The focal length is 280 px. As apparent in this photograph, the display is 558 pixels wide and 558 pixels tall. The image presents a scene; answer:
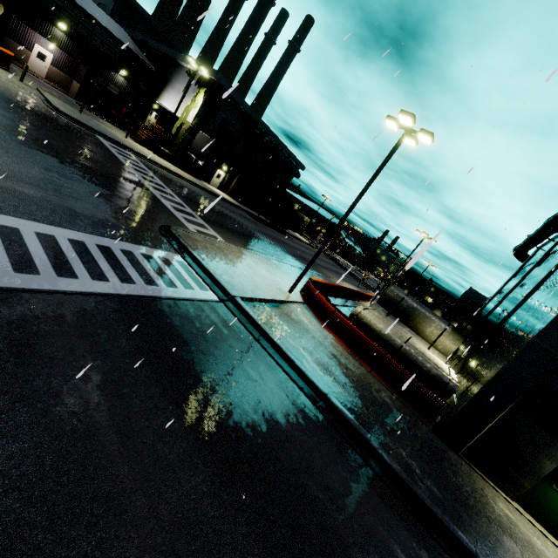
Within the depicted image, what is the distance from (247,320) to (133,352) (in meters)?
4.51

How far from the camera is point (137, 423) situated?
4.34 metres

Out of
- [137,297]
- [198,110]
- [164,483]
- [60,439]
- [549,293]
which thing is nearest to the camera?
[60,439]

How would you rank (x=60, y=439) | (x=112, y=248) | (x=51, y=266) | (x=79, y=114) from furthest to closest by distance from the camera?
(x=79, y=114), (x=112, y=248), (x=51, y=266), (x=60, y=439)

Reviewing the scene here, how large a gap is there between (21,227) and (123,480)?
639 centimetres

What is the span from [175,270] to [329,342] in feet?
24.2

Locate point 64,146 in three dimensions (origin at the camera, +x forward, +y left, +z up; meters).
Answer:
(14.09, 10.81, 6.67)

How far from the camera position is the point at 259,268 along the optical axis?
51.8 ft

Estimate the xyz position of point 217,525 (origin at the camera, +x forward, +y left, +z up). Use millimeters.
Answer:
(3812, 840, -3366)

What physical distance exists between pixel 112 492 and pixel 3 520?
3.24 feet

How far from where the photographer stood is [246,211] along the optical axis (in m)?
38.6

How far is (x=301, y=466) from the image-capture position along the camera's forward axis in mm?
5602

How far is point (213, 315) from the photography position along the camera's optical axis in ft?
28.4

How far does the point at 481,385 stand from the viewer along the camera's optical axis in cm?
1070

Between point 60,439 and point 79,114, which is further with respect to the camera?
point 79,114

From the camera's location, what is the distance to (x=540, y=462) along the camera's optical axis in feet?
31.7

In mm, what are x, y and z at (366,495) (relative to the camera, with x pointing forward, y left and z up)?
(6031, -1894, -4684)

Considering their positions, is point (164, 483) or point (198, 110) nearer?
point (164, 483)

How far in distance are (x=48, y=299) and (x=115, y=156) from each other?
1777cm

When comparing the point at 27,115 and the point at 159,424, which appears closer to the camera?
the point at 159,424

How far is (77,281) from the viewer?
625cm

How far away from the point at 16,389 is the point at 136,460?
1.87m

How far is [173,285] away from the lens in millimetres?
8758
